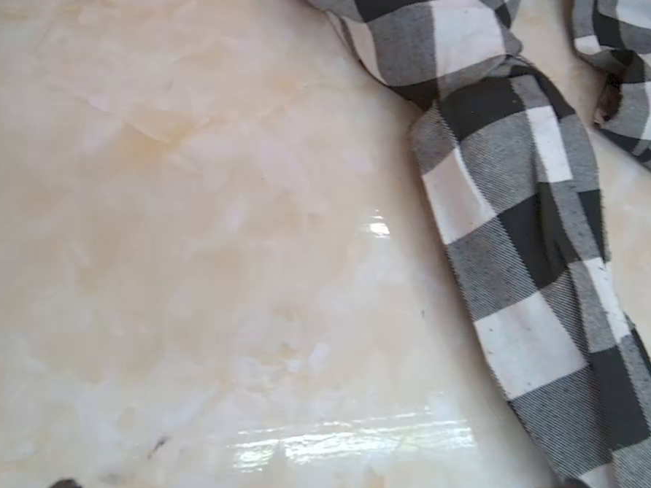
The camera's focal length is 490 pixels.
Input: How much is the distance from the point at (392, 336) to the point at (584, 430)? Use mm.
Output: Estimated: 97 millimeters.
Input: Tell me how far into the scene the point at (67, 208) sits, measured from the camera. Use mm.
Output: The point at (67, 208) sits about 242 millimeters away.
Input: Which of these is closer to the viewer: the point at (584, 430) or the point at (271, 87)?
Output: The point at (584, 430) sits closer.
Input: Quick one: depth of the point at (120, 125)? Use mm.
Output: I'd estimate 262 millimeters.
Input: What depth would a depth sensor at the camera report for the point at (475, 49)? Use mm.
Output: About 261 millimeters.
